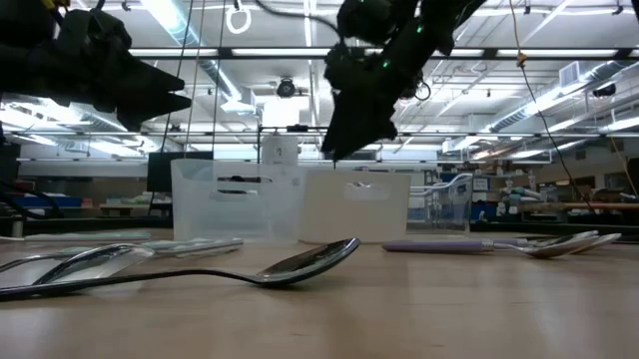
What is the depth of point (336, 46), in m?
0.430
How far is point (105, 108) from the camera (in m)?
0.398
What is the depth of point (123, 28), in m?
0.403
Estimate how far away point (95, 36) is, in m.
0.339
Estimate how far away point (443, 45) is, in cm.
42.0
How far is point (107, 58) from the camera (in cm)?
33.7
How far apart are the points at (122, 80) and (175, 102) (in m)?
0.078
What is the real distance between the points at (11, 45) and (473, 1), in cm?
53.8
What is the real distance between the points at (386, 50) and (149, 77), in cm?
28.7
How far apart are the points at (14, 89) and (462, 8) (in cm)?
53.2
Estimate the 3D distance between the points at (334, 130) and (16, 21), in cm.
36.7
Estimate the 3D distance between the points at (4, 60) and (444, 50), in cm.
50.6
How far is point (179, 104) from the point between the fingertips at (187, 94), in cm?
2.6
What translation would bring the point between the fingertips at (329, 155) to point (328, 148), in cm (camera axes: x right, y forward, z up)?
-0.2, -2.5, 0.7
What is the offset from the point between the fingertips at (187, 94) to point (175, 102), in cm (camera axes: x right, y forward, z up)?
-2.3, 1.7, -0.6
